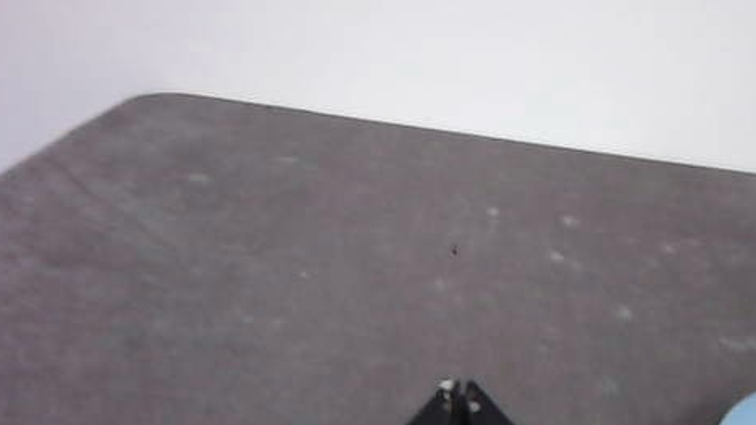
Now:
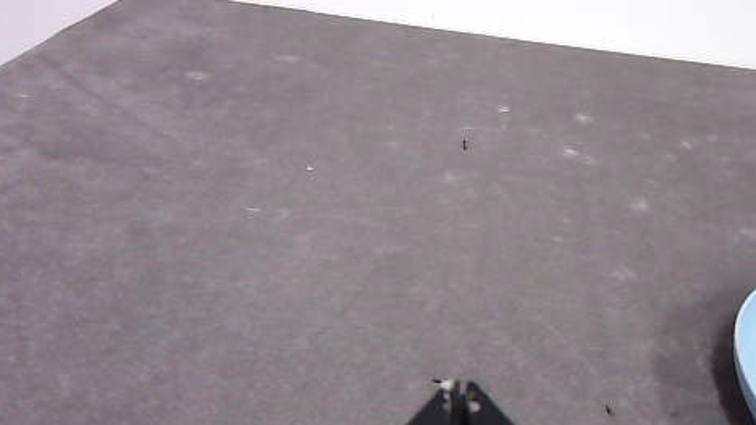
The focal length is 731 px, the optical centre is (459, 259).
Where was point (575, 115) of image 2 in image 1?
[562, 218]
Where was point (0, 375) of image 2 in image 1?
out of view
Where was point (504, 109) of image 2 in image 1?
[494, 211]
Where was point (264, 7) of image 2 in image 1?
[265, 107]
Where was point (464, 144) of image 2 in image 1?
[454, 249]
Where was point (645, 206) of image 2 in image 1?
[628, 314]
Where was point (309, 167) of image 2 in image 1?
[303, 273]
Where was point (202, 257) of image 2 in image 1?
[195, 370]
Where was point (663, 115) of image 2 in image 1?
[646, 218]
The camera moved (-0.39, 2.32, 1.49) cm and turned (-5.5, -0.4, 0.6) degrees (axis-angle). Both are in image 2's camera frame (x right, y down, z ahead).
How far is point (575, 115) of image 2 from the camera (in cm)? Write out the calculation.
In image 1: (562, 218)
Lens distortion: small
Without the rotation = (562, 218) rotated by (5.5, 0.4, -0.6) degrees = (567, 146)
Shift in y = 146 − 115 = 31 px
Pixels from centre = 146 − 259 = -113 px
Depth = (focal length × move down − pixels from centre × move ahead) ÷ shift = (731 × 2.32 − (-113) × 1.49) ÷ 31 = (1695.92 − (-168.37)) ÷ 31 = 1864.29 ÷ 31 = 60.1 cm
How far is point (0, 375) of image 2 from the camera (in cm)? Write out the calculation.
In image 1: out of view, so can't triangulate
Depth by eye ≈ 28.5 cm
